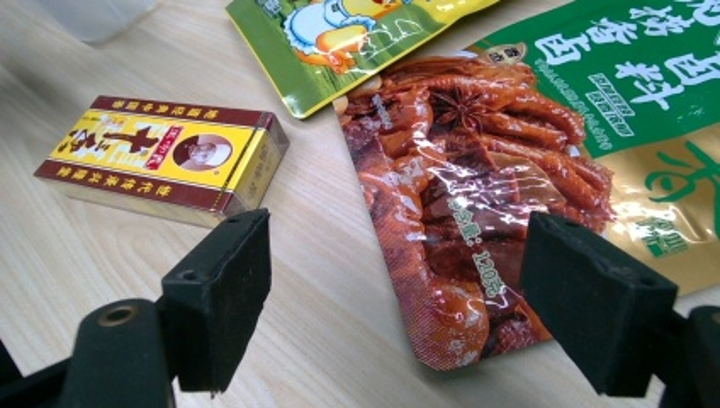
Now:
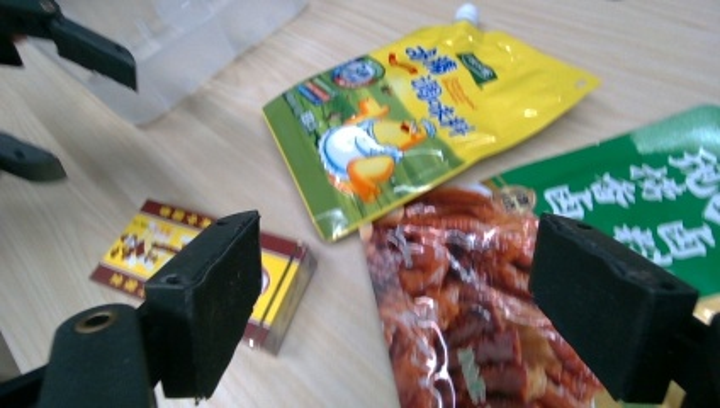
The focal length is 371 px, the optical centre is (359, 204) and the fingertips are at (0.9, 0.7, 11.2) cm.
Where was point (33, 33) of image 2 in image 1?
out of view
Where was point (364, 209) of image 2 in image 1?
[337, 82]
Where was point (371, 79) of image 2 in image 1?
out of view
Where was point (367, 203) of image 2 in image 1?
[340, 74]
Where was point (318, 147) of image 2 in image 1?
[284, 27]
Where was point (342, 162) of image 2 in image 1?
[310, 37]
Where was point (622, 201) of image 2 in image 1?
[622, 39]
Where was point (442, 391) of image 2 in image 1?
[432, 241]
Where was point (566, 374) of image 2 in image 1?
[571, 209]
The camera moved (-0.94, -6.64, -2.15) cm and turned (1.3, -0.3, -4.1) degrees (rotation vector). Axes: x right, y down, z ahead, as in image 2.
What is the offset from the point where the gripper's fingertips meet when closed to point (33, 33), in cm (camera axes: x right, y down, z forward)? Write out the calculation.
Same point in image 1: out of view, so can't triangulate
Depth by eye: about 18.1 cm
Right of the camera: about -16.1 cm
Down from the camera: about -8.4 cm
Offset = (right, down, depth) - fingertips = (-16.1, -8.4, 18.1) - (0.9, 0.7, 11.2) = (-17.0, -9.1, 6.9) cm
Is that point where the fingertips would close? no
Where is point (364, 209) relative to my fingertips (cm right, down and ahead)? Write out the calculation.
Same point in image 1: (337, 82)
Lens distortion: small
With the camera's turn undone = (337, 82) rotated by (-1.3, 0.3, 4.1) degrees = (348, 90)
Parallax in y = 90 - 209 = -119 px
Pixels from centre = 90 - 204 = -114 px
Depth = (focal length * move down - pixels from centre * move ahead) / parallax = (371 * (-6.64) - (-114) * (-2.15)) / (-119) = (-2463.44 - 245.1) / (-119) = -2708.54 / (-119) = 22.8 cm
Right of the camera = (x - centre x) * depth / focal length = (364 - 359) * 22.8 / 371 = 0.3 cm
Down from the camera = (y - centre y) * depth / focal length = (209 - 204) * 22.8 / 371 = 0.3 cm
Offset = (right, down, depth) - fingertips = (0.3, 0.3, 22.8) - (0.9, 0.7, 11.2) = (-0.6, -0.4, 11.6) cm
Is that point where the fingertips would close? no
